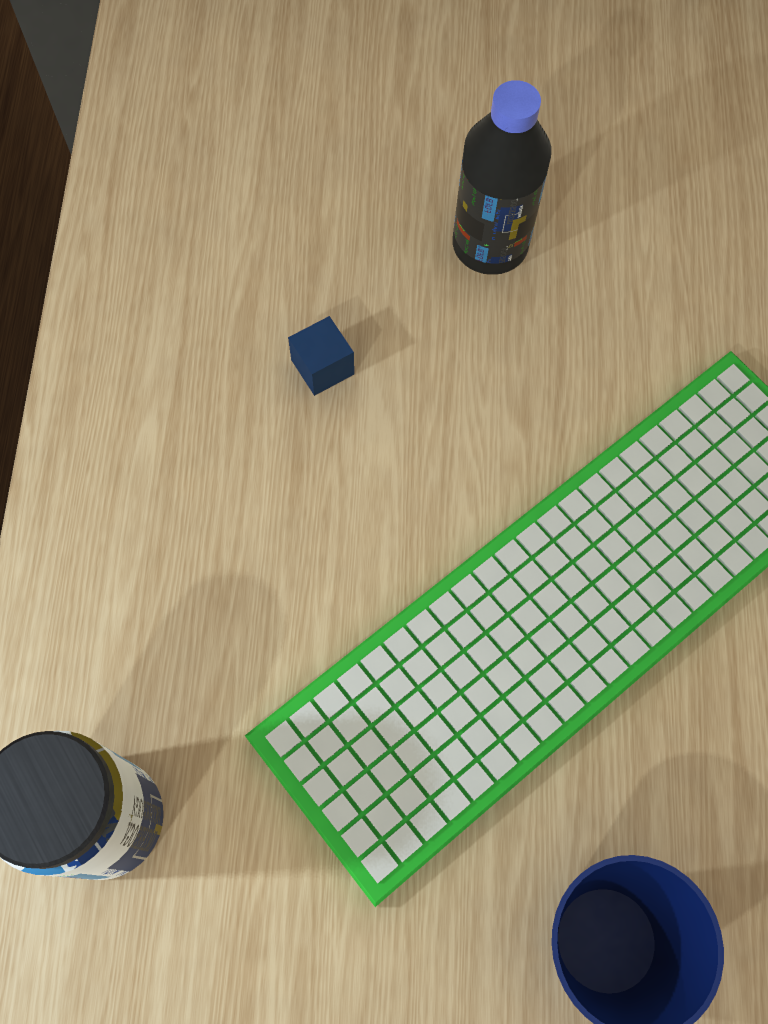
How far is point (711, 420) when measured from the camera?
2.432 feet

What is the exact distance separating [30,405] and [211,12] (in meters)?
0.376

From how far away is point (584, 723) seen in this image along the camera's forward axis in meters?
0.672

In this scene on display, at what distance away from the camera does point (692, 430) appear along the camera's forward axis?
742mm

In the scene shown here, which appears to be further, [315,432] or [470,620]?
[315,432]

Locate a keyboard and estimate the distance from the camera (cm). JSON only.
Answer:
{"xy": [530, 635], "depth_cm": 69.0}

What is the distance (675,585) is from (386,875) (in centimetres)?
26.2

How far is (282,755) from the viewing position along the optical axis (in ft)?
2.161

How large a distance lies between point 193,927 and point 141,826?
0.087 metres

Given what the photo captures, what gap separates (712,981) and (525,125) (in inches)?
19.95

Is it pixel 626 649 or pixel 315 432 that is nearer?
pixel 626 649

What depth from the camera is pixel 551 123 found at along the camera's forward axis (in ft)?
2.782

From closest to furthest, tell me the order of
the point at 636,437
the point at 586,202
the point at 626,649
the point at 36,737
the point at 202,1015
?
the point at 36,737 < the point at 202,1015 < the point at 626,649 < the point at 636,437 < the point at 586,202

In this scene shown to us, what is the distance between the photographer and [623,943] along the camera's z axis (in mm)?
636

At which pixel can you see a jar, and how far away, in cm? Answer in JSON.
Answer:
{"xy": [75, 808], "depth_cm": 52.7}

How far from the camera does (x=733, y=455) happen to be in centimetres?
73.2

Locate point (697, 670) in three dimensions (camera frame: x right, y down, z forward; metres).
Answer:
(0.205, 0.104, 0.698)

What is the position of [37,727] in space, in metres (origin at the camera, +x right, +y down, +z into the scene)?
(-0.221, 0.137, 0.679)

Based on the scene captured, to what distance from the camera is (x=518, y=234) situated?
0.757 m
